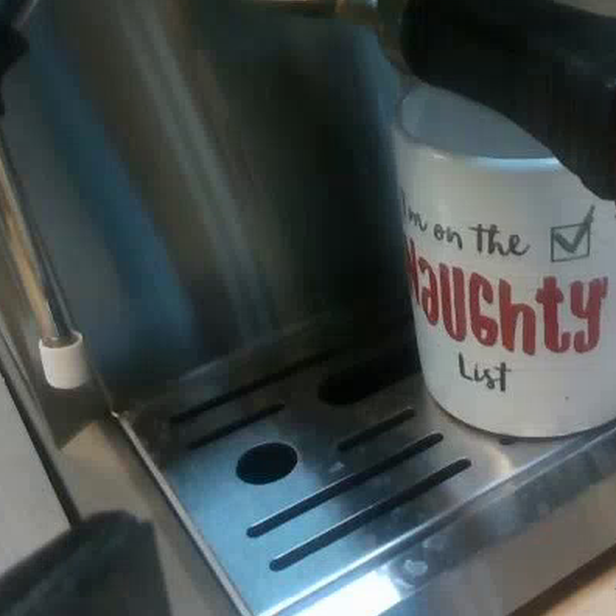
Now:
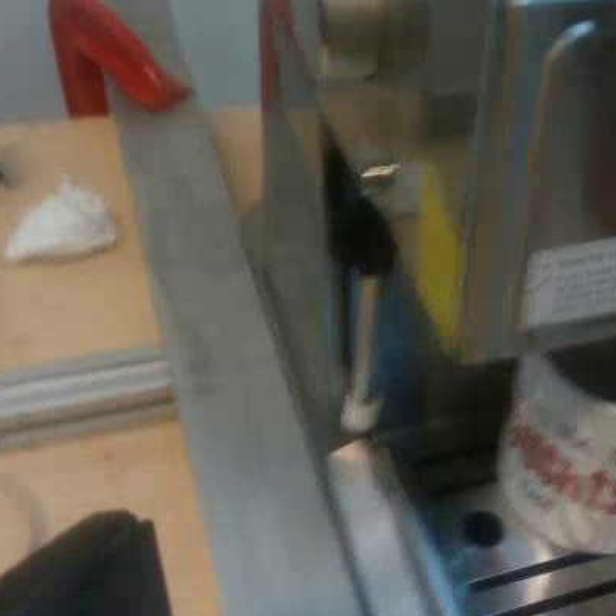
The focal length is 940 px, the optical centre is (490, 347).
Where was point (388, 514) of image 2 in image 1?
[134, 487]
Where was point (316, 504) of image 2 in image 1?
[38, 508]
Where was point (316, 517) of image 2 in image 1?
[38, 521]
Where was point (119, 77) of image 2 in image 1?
out of view
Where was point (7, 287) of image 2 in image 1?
out of view
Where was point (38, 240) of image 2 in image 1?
out of view
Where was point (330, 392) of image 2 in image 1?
[16, 356]
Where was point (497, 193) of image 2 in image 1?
out of view
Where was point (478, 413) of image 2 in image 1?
[245, 351]
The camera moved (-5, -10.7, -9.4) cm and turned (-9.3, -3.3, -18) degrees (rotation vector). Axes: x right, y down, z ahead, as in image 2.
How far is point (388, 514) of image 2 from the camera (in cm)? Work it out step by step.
Match in image 1: (134, 487)
Lens distortion: small
Corrected for the turn = (134, 487) rotated by (9.3, 3.3, 18) degrees = (193, 229)
Disparity in y = 229 - 514 = -285 px
Pixels from centre = 229 - 347 = -118 px
Depth = (focal length · move down - pixels from centre · move ahead) / disparity = (940 · (-10.7) - (-118) · (-9.4)) / (-285) = (-10058 - 1109.2) / (-285) = -11167.2 / (-285) = 39.2 cm
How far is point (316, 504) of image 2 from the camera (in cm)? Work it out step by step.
Match in image 1: (38, 508)
Lens distortion: small
Corrected for the turn = (38, 508) rotated by (9.3, 3.3, 18) degrees = (100, 220)
Disparity in y = 220 - 504 = -284 px
Pixels from centre = 220 - 347 = -127 px
Depth = (focal length · move down - pixels from centre · move ahead) / disparity = (940 · (-10.7) - (-127) · (-9.4)) / (-284) = (-10058 - 1193.8) / (-284) = -11251.8 / (-284) = 39.6 cm
